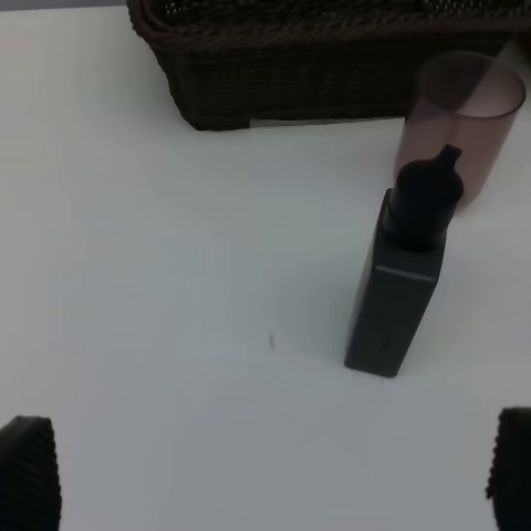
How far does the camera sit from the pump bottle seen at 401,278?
32.8 centimeters
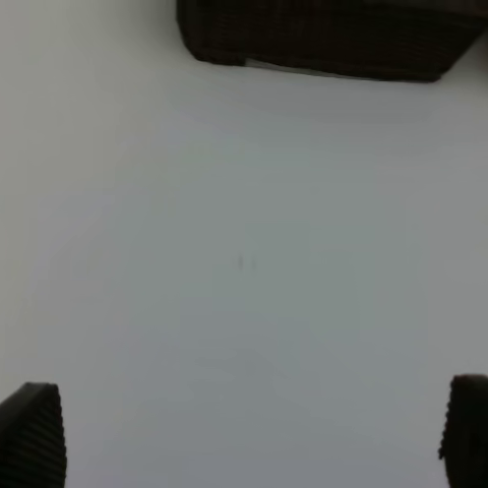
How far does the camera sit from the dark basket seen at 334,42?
50.3 centimeters
